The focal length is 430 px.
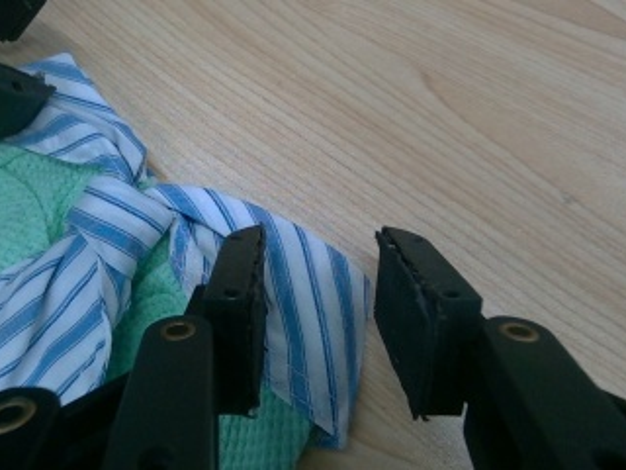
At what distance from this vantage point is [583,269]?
12.1cm

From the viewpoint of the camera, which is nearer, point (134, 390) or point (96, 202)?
point (134, 390)

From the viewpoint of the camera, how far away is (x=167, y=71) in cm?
13.9

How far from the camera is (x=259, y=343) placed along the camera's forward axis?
81mm

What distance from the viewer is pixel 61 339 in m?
0.094

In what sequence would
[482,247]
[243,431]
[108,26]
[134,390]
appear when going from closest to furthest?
[134,390] < [243,431] < [482,247] < [108,26]

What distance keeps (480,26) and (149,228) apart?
123 millimetres

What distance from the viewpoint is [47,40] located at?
5.60 inches

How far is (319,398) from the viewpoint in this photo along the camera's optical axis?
0.105 metres

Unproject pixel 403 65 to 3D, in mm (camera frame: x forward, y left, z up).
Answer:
(139, -29, 55)

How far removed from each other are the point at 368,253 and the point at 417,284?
45 millimetres

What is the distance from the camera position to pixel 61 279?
9.7 cm

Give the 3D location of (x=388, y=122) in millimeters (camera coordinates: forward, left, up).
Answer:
(134, -23, 35)

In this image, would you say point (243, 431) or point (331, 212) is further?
point (331, 212)

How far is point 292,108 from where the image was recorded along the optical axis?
0.135 meters

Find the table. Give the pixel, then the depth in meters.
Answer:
[480,118], 0.134 meters

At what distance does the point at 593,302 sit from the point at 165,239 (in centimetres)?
11.5

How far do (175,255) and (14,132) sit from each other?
0.214 feet
